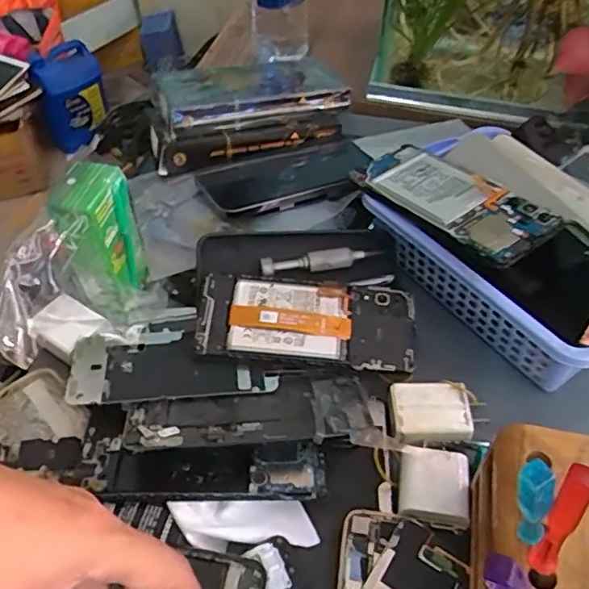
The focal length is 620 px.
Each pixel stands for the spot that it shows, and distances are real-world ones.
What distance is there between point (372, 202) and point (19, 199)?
143.2 centimetres

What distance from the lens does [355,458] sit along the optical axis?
409 millimetres

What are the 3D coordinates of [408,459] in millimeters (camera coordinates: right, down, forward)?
(71, 103, 385)

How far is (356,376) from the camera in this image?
43.9cm

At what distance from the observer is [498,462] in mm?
318

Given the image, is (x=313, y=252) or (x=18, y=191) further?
(x=18, y=191)

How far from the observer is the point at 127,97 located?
2.103 m

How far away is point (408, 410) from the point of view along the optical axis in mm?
411

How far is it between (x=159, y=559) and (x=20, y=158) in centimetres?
159.5

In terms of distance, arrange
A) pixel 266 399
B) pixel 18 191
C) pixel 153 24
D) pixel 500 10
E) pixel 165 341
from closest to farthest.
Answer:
pixel 266 399 → pixel 165 341 → pixel 500 10 → pixel 18 191 → pixel 153 24

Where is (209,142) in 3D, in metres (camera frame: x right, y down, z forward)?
(-0.080, -0.143, 0.579)

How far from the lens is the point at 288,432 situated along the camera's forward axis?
0.385 m

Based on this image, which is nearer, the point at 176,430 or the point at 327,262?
the point at 176,430

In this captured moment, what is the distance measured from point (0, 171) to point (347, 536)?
1.592 metres

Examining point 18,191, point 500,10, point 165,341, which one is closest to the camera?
point 165,341

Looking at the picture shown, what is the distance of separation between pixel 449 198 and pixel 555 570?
0.913 ft

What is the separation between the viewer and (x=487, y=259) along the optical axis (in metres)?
0.421

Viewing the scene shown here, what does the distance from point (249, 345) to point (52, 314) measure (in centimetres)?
13.4

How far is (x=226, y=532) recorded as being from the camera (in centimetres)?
36.4

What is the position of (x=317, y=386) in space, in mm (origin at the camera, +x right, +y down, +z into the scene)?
(16, 64, 428)

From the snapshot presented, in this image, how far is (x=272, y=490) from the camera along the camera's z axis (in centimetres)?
37.9

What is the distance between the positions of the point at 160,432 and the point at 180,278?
6.27 inches
